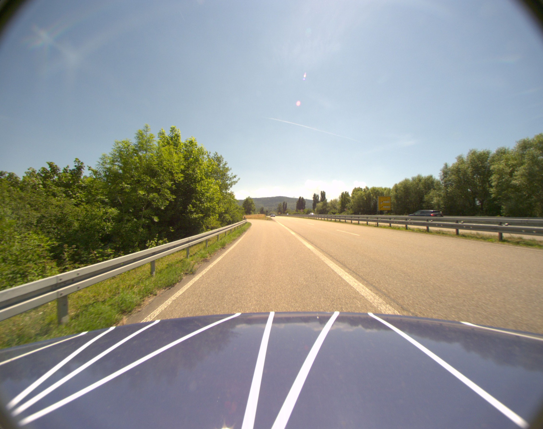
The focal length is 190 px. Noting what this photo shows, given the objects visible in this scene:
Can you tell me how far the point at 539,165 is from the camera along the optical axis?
711 inches

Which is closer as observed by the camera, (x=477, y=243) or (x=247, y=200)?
(x=477, y=243)

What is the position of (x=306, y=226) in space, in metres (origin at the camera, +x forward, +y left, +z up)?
(22.54, -4.00, -1.11)

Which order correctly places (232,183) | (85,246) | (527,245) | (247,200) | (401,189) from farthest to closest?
1. (247,200)
2. (401,189)
3. (232,183)
4. (527,245)
5. (85,246)

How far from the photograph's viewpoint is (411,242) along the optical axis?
32.0 ft

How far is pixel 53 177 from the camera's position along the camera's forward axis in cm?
839

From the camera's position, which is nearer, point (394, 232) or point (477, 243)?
point (477, 243)

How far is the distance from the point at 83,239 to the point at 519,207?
3445cm

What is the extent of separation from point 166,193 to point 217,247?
3.34 m

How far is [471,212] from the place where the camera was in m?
26.6

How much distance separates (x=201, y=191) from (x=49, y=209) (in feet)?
19.0

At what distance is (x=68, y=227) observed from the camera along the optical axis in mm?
6885

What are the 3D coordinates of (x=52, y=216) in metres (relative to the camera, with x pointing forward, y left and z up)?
(6.14, 7.08, 0.01)

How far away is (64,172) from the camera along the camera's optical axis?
9425mm

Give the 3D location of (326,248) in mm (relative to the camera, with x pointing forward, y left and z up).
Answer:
(8706, -2485, -1432)

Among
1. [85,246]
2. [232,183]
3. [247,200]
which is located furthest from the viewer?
[247,200]

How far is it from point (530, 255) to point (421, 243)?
3.08m

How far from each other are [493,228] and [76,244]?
1744 cm

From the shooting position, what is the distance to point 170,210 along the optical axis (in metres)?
9.54

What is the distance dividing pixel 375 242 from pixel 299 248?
4.17 metres

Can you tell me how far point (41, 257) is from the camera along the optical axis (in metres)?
4.43

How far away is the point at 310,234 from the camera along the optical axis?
13.8 metres
